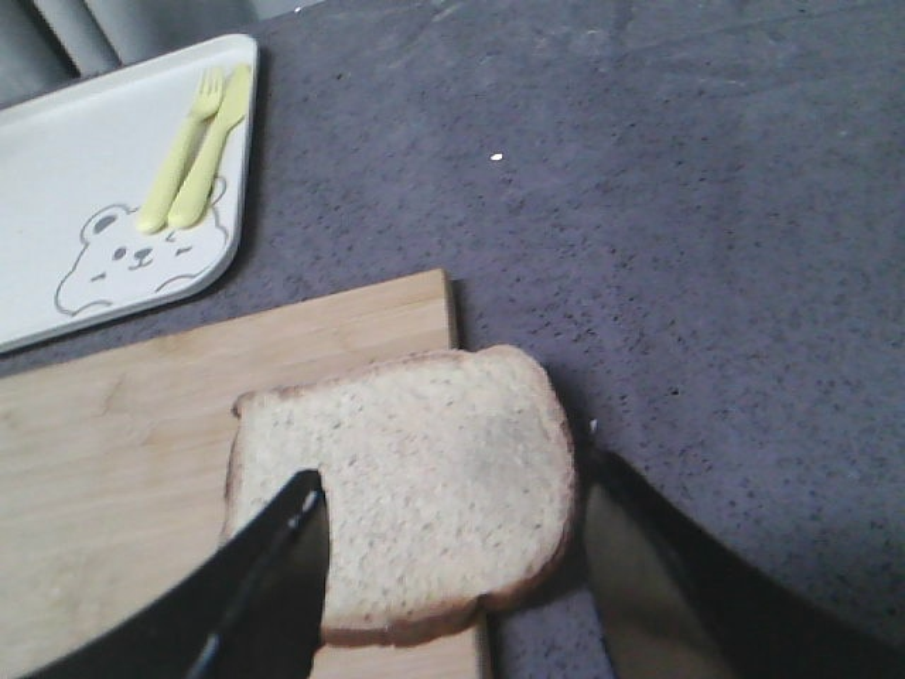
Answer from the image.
Prompt: Tell me the sideways distance I'd have to cover to line up with the bread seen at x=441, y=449. Use cm.
Response: left: 0.6 cm

Prompt: please estimate depth for the bread
Use cm.
Response: 26.3 cm

